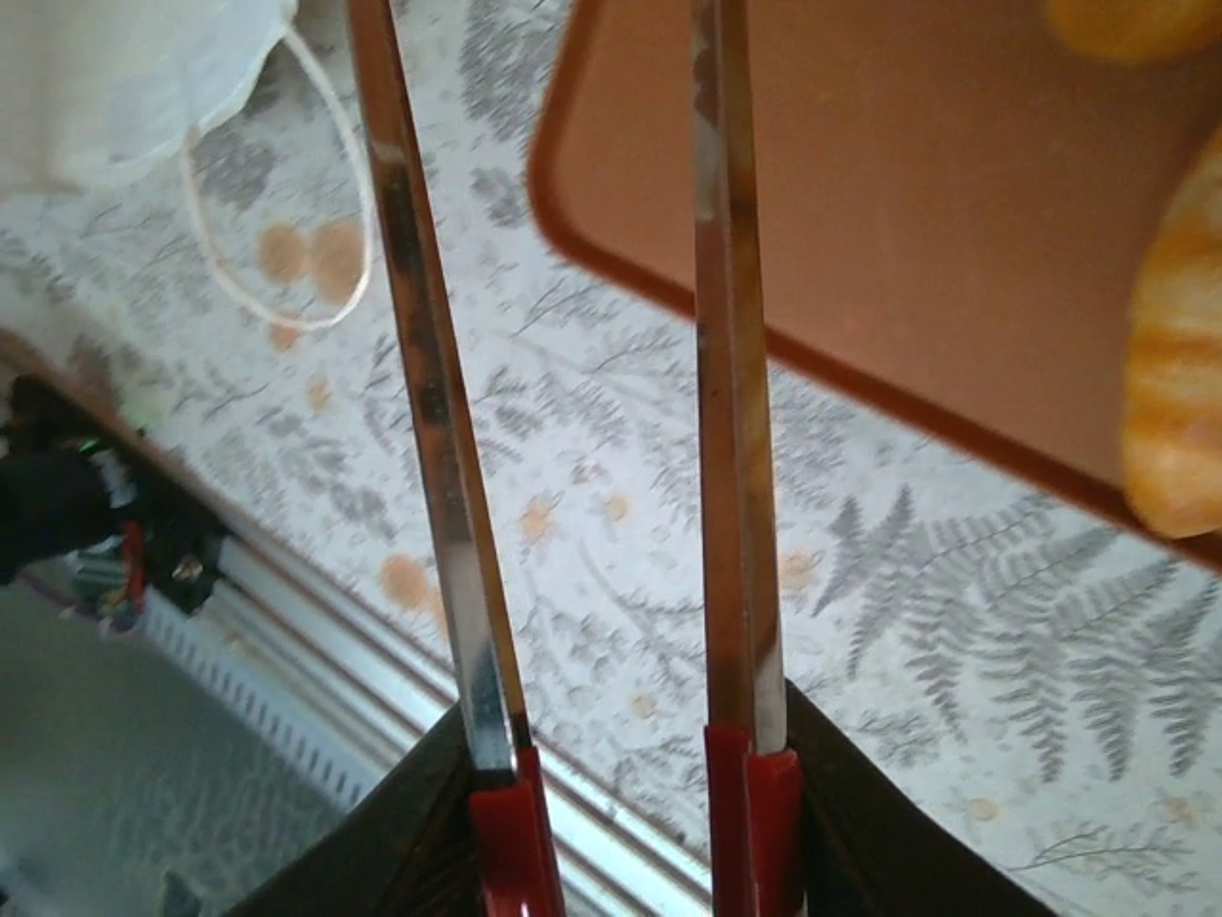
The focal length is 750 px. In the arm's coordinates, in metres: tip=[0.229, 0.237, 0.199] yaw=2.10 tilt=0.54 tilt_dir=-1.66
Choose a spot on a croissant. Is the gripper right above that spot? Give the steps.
Croissant: at (1173, 371)
Spot straight below the gripper: (629, 714)
Gap right in the picture ≈ 0.081 m
Gap up in the picture ≈ 0.038 m
Picture right, in the arm's axes = (cos(yaw), sin(yaw)) = (cos(2.10), sin(2.10)) = (-0.505, 0.863)
Picture up, in the arm's axes = (-sin(yaw), cos(yaw)) = (-0.863, -0.505)
Move = gap right × picture right + gap up × picture up = 0.081 × (-0.505, 0.863) + 0.038 × (-0.863, -0.505) = (-0.074, 0.051) m
Goal = tip + move = (0.229, 0.237) + (-0.074, 0.051) = (0.155, 0.288) m
Length of the move = √((-0.074)² + 0.051²) = 0.090 m
Lined up (within 0.02 m)? 0.090 ≥ 0.02, so no
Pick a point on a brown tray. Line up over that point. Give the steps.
Brown tray: at (969, 180)
Spot straight below the gripper: (629, 714)
Gap right in the picture ≈ 0.031 m
Gap up in the picture ≈ 0.094 m
Picture right, in the arm's axes = (cos(yaw), sin(yaw)) = (cos(2.10), sin(2.10)) = (-0.505, 0.863)
Picture up, in the arm's axes = (-sin(yaw), cos(yaw)) = (-0.863, -0.505)
Move = gap right × picture right + gap up × picture up = 0.031 × (-0.505, 0.863) + 0.094 × (-0.863, -0.505) = (-0.097, -0.021) m
Goal = tip + move = (0.229, 0.237) + (-0.097, -0.021) = (0.132, 0.216) m
Length of the move = √((-0.097)² + (-0.021)²) = 0.099 m
Lined up to begin with (within 0.02 m)? 0.099 ≥ 0.02, so no
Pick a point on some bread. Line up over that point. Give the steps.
Bread: at (1114, 29)
Spot straight below the gripper: (629, 714)
Gap right in the picture ≈ 0.063 m
Gap up in the picture ≈ 0.124 m
Picture right, in the arm's axes = (cos(yaw), sin(yaw)) = (cos(2.10), sin(2.10)) = (-0.505, 0.863)
Picture up, in the arm's axes = (-sin(yaw), cos(yaw)) = (-0.863, -0.505)
Move = gap right × picture right + gap up × picture up = 0.063 × (-0.505, 0.863) + 0.124 × (-0.863, -0.505) = (-0.139, -0.008) m
Goal = tip + move = (0.229, 0.237) + (-0.139, -0.008) = (0.090, 0.229) m
Length of the move = √((-0.139)² + (-0.008)²) = 0.139 m
Lined up to begin with (within 0.02 m)? 0.139 ≥ 0.02, so no
